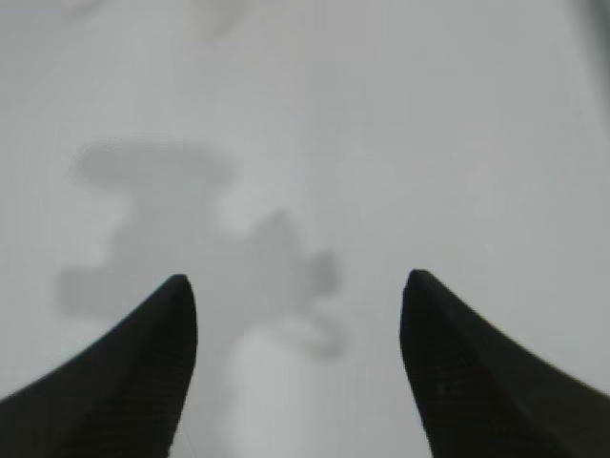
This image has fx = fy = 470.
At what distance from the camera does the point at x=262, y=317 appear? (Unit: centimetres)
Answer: 31.3 centimetres
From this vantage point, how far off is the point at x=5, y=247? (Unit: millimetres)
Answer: 313 millimetres
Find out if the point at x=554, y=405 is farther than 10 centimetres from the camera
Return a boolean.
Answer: false
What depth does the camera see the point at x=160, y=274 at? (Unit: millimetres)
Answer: 321 millimetres
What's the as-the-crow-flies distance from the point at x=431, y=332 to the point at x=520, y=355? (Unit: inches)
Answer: 0.8 inches
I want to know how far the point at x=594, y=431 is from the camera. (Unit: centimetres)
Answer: 5.9 centimetres
